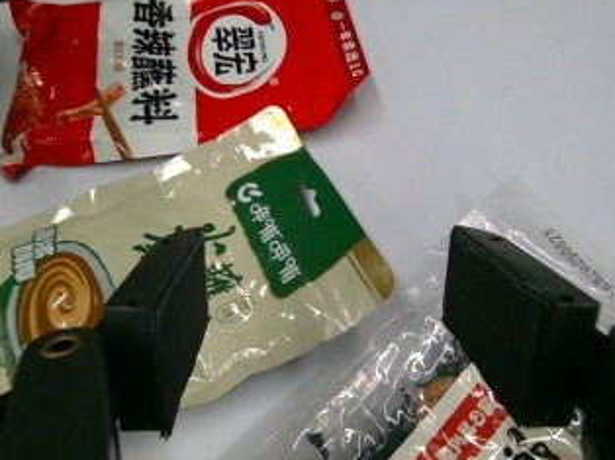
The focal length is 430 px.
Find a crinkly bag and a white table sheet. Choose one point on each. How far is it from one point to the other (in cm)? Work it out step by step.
Crinkly bag: at (149, 71), depth: about 25.9 cm
White table sheet: at (535, 87), depth: about 24.3 cm
Offset across the image: about 22.7 cm
Depth offset = 25.9 - 24.3 = 1.6 cm
Total distance = sqrt(offset across the image^2 + depth offset^2) = sqrt(22.7^2 + 1.6^2) = 22.8 cm
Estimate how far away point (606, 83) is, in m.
0.240
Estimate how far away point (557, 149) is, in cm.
22.1
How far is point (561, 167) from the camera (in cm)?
21.6
